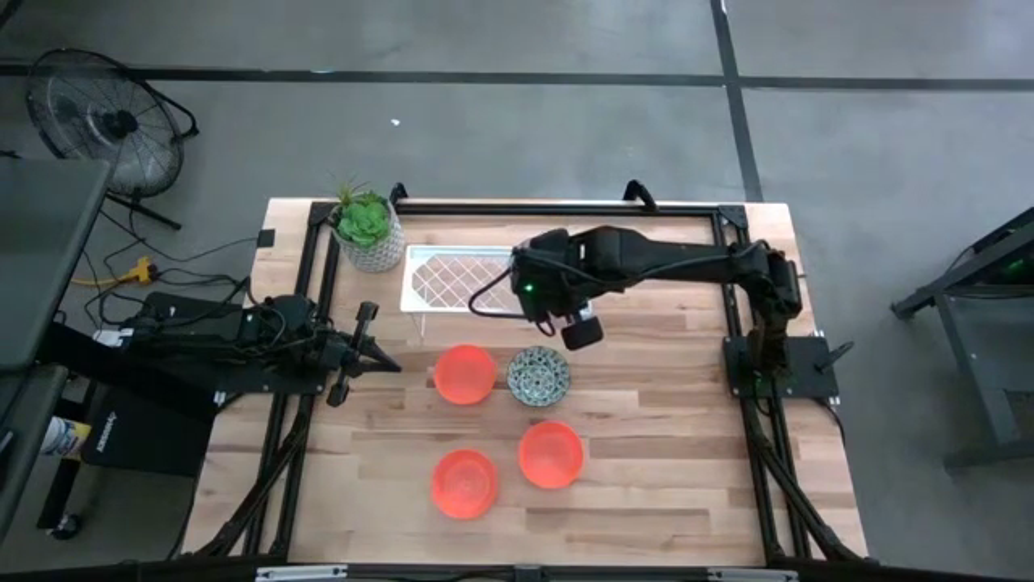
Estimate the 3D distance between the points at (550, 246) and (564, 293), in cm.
9.7
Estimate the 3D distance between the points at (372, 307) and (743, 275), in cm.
56.6
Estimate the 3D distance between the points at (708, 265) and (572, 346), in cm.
24.8
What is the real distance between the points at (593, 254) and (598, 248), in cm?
1.0
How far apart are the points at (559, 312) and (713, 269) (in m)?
0.266
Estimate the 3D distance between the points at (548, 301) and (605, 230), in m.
0.163
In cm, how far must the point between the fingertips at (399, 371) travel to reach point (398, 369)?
0.7
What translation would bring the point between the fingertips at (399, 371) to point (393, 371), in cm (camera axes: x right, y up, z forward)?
-0.9, 0.1, -0.7
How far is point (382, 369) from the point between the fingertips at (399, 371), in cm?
3.0
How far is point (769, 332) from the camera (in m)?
0.814
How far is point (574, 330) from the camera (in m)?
0.800
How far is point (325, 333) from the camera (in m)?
0.808
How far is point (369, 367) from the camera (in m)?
0.869
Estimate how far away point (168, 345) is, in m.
0.907
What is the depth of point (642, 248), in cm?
65.1
